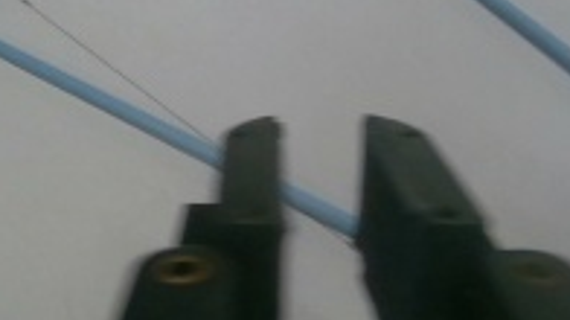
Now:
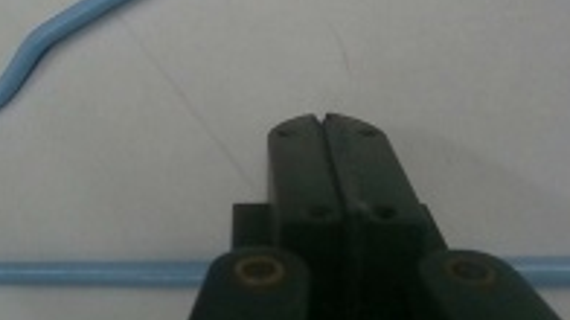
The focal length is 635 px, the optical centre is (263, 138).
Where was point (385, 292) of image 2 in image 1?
on the gripper
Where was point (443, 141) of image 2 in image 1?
out of view
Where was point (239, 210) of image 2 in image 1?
on the gripper
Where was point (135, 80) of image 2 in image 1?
out of view
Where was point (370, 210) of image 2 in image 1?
on the gripper
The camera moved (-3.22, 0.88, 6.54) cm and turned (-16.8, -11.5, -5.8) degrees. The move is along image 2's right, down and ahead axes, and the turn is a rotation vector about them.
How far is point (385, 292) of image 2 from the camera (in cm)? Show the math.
In image 1: it moves with the camera, so can't triangulate
Depth ≈ 7.3 cm
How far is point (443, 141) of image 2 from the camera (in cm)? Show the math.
In image 1: out of view, so can't triangulate
Depth ≈ 11.0 cm
